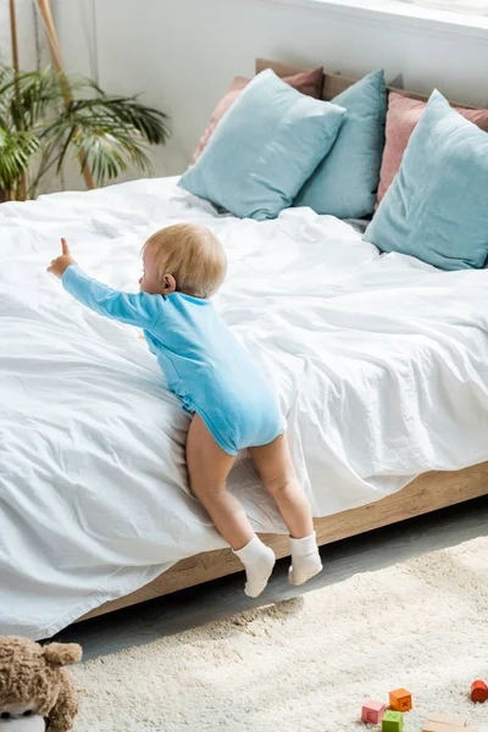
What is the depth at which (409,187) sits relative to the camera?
2.67 m

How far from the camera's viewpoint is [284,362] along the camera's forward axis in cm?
206

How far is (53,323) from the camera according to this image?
2.16m

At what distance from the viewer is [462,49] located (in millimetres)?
2871

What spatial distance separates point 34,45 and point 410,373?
3.17 meters

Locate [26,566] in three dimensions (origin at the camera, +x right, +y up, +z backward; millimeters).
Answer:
(-361, -333, -1700)

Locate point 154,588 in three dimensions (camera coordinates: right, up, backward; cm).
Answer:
(-17, -42, -195)

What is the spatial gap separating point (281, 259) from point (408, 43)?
0.86 metres

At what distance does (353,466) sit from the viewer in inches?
81.4

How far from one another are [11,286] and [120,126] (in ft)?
6.40

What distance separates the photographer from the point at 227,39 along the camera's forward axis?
3.86 m

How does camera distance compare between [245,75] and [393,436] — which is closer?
[393,436]

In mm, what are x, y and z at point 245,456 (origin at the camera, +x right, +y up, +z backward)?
(4, -176, -1983)

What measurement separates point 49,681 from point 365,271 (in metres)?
1.40

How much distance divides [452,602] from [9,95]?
324 centimetres

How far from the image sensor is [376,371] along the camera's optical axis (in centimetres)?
210

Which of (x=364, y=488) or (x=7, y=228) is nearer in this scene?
(x=364, y=488)

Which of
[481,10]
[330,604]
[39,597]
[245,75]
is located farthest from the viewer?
[245,75]

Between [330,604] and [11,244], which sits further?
[11,244]

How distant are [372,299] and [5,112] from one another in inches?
97.3

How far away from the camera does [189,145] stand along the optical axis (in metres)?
4.22

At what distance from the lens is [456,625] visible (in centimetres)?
198

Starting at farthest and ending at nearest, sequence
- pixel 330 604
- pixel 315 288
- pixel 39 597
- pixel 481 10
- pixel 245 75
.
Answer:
1. pixel 245 75
2. pixel 481 10
3. pixel 315 288
4. pixel 330 604
5. pixel 39 597
